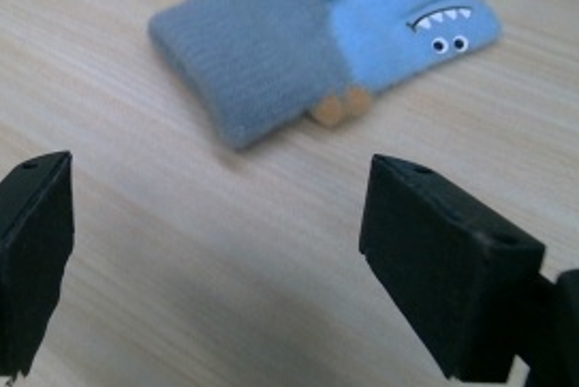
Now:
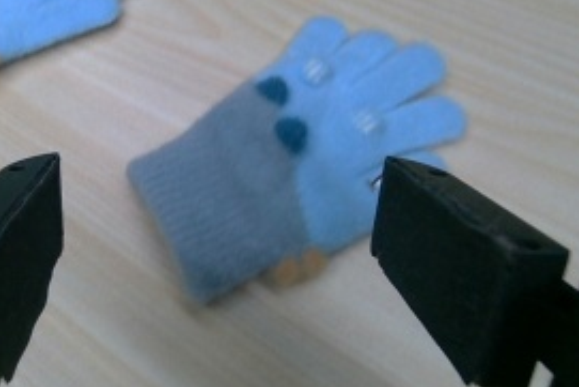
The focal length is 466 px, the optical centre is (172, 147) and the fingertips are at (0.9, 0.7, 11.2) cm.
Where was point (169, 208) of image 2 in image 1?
[199, 48]
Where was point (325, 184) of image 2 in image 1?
[364, 27]
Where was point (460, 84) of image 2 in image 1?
out of view
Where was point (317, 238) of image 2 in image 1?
[360, 75]
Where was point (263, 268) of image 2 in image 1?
[305, 105]
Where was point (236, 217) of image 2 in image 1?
[271, 56]
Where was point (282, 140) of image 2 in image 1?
out of view
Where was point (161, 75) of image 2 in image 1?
out of view
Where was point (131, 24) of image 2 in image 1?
out of view
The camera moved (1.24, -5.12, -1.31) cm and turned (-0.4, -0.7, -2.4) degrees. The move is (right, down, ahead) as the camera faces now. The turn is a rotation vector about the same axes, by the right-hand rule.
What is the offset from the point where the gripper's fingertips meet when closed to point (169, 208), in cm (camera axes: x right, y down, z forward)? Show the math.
Match in image 1: (199, 48)
Lens distortion: small
Without the rotation = (199, 48) rotated by (0.4, 0.7, 2.4) degrees = (209, 46)
Parallax in y = 46 − 208 = -162 px
Pixels from centre = 46 − 147 = -101 px
Depth = (focal length × move down − pixels from centre × move ahead) / parallax = (466 × (-5.12) − (-101) × (-1.31)) / (-162) = (-2385.92 − 132.31) / (-162) = -2518.23 / (-162) = 15.5 cm
Right of the camera = (x − centre x) × depth / focal length = (169 − 172) × 15.5 / 466 = -0.1 cm
Down from the camera = (y − centre y) × depth / focal length = (208 − 147) × 15.5 / 466 = 2.0 cm
From the fingertips = (right, down, depth) − fingertips = (-0.1, 2.0, 15.5) − (0.9, 0.7, 11.2) = (-1.0, 1.3, 4.3) cm
Would closing now pinch that exact spot? no
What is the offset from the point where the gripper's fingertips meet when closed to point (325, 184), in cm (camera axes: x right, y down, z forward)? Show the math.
Match in image 1: (364, 27)
Lens distortion: small
Without the rotation = (364, 27) rotated by (0.4, 0.7, 2.4) degrees = (376, 31)
Parallax in y = 31 − 184 = -153 px
Pixels from centre = 31 − 147 = -116 px
Depth = (focal length × move down − pixels from centre × move ahead) / parallax = (466 × (-5.12) − (-116) × (-1.31)) / (-153) = (-2385.92 − 151.96) / (-153) = -2537.88 / (-153) = 16.6 cm
Right of the camera = (x − centre x) × depth / focal length = (325 − 172) × 16.6 / 466 = 5.5 cm
Down from the camera = (y − centre y) × depth / focal length = (184 − 147) × 16.6 / 466 = 1.3 cm
From the fingertips = (right, down, depth) − fingertips = (5.5, 1.3, 16.6) − (0.9, 0.7, 11.2) = (4.6, 0.6, 5.4) cm
Would closing now pinch that exact spot? no
